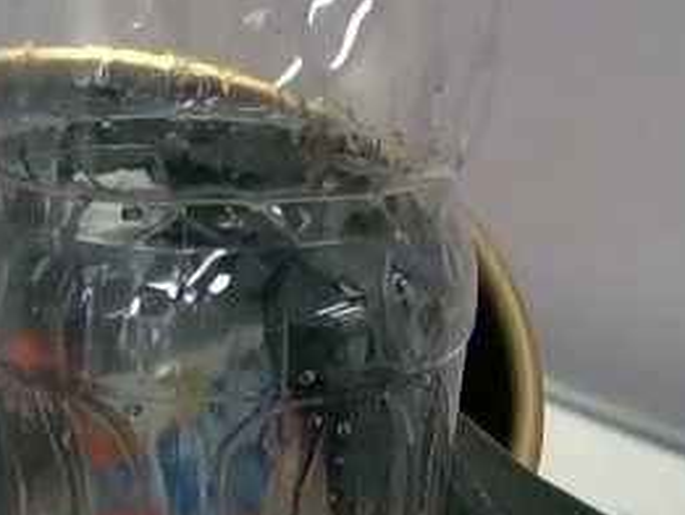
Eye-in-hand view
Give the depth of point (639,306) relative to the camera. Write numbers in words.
Sixty centimetres
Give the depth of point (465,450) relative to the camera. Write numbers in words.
Twelve centimetres
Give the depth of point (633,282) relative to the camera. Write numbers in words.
Fifty-nine centimetres
